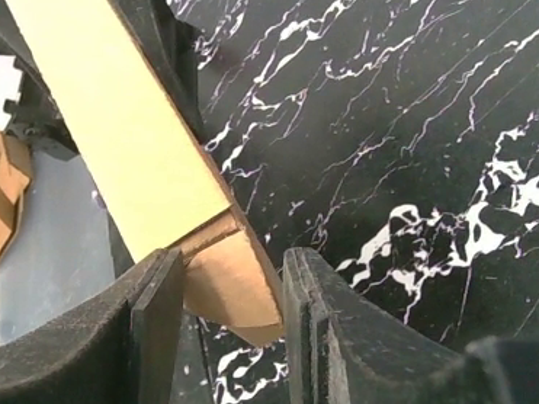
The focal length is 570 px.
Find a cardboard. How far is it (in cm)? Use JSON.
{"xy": [164, 189], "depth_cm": 15.8}
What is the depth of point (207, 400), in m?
0.443
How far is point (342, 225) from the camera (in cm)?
37.6
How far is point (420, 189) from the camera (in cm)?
33.5
